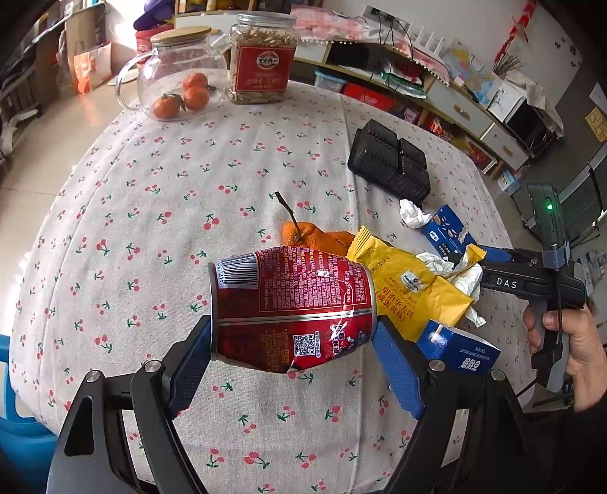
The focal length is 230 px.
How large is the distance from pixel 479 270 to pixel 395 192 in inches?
5.63

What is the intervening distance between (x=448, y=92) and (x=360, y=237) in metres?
1.282

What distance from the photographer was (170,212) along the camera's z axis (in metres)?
0.187

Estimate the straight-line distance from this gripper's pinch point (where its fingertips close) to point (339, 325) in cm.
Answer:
3.5

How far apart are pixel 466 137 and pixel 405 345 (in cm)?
163.7

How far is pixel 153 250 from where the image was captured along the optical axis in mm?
168

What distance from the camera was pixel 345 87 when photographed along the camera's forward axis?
0.969 meters

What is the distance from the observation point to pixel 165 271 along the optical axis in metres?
0.164

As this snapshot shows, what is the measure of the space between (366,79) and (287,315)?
3.979 ft

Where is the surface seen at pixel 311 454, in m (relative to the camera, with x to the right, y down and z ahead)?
(0.011, 0.144, 0.123)

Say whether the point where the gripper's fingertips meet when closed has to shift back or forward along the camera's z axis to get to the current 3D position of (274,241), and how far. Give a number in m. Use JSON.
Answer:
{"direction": "forward", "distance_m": 0.066}

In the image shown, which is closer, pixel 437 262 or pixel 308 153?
pixel 437 262

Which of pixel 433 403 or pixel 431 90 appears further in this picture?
pixel 431 90

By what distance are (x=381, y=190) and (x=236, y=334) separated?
0.812 ft

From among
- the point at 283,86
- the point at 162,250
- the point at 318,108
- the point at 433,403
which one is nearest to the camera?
the point at 433,403

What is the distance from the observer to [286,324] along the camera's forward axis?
0.327 feet

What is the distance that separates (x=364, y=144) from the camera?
248mm

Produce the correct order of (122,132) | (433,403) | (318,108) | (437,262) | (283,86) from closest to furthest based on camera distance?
(433,403)
(437,262)
(122,132)
(283,86)
(318,108)

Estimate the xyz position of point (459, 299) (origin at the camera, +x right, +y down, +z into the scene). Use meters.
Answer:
(0.133, 0.035, 0.155)

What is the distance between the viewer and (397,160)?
247 millimetres

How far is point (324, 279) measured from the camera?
0.108 m

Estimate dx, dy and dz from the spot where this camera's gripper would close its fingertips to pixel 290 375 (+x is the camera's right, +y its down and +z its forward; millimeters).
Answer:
(-4, 50, 20)

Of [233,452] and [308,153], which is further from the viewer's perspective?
[308,153]

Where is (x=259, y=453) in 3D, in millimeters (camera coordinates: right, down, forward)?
(-26, 137, 117)

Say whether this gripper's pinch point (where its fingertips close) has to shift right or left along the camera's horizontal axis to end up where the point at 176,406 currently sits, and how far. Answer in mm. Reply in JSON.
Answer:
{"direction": "left", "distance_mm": 39}

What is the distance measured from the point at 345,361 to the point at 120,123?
1.401 feet

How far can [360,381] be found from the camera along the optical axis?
158mm
